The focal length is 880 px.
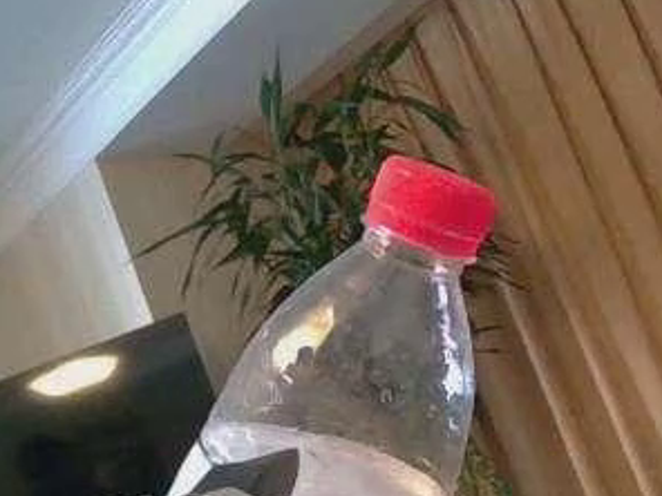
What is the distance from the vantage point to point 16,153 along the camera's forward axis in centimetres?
311.7

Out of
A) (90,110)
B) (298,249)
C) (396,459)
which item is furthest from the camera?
(90,110)

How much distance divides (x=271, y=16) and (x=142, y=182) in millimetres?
843

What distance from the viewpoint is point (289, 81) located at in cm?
302.8

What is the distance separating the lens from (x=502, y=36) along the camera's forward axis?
274.5 cm

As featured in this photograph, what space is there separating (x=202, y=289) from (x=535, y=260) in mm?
1121

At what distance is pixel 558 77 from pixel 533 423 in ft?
3.682

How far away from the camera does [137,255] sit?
105.61 inches

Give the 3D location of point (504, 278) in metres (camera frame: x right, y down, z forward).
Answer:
(0.563, 0.099, 2.795)

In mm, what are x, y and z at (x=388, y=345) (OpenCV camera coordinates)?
(15, 24, 218)

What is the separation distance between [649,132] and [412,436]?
94.85 inches

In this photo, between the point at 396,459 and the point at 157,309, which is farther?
the point at 157,309

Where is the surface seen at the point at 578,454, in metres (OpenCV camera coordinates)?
(0.782, 0.659, 2.684)

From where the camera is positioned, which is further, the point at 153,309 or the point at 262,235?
the point at 153,309

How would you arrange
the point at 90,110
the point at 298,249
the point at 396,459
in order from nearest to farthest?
the point at 396,459 → the point at 298,249 → the point at 90,110

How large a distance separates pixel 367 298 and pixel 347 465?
1.67 inches

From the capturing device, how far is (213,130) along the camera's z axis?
3.179 meters

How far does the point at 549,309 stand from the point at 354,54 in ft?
3.605

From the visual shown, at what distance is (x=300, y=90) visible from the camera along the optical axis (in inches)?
123.85

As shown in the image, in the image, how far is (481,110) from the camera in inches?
111.40

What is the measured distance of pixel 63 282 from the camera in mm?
3199

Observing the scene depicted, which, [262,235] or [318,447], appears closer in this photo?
[318,447]

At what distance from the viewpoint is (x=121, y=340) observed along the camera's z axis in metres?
2.602
